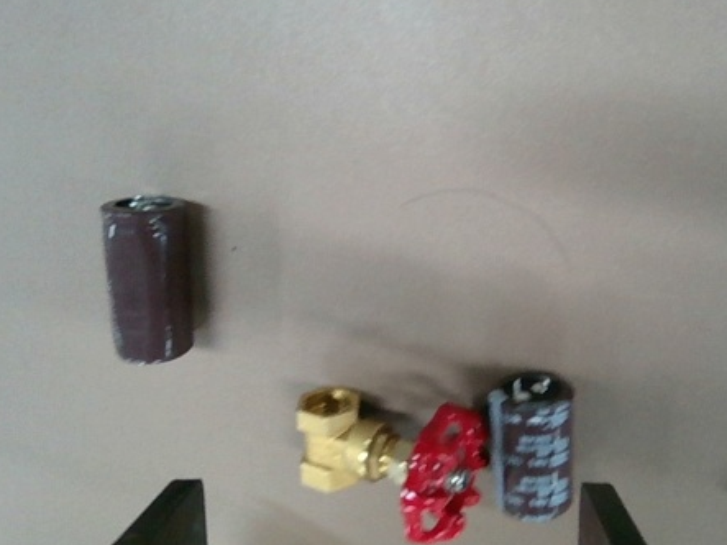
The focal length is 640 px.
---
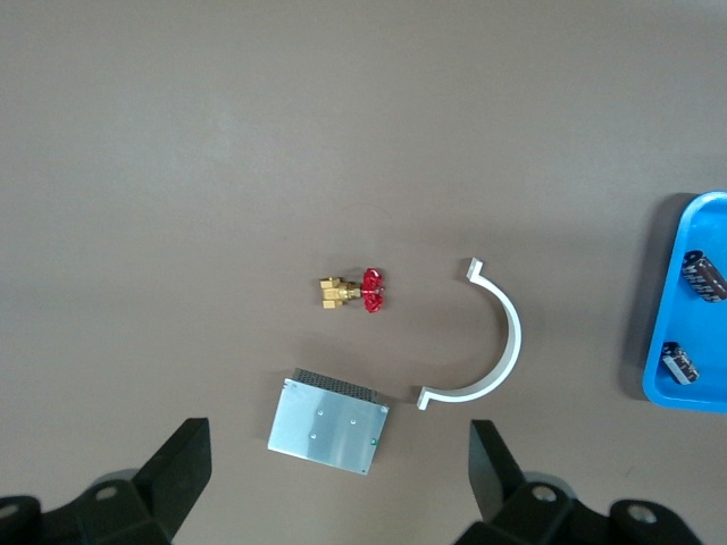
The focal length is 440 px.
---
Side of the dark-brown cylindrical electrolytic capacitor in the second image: right.
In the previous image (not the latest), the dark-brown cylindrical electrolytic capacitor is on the left.
